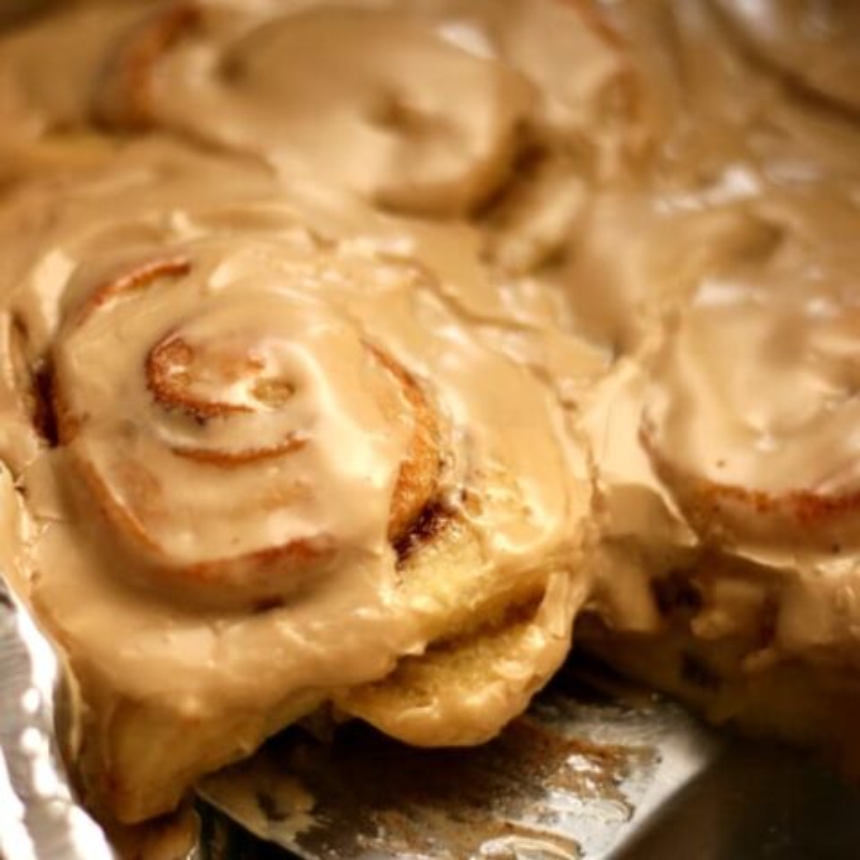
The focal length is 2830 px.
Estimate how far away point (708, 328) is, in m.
0.423
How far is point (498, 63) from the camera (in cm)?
45.9
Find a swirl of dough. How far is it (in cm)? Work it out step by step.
Position in the image: (240, 421)
Edge pixels: (79, 307), (398, 533)
Size in the image = sqrt((398 - 79)^2 + (533 - 307)^2) = 391 px
True size ≈ 5.3 cm
Depth = focal length * true size / size in the image = 2830 * 5.3 / 391 = 38.4 cm
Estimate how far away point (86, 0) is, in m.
0.488
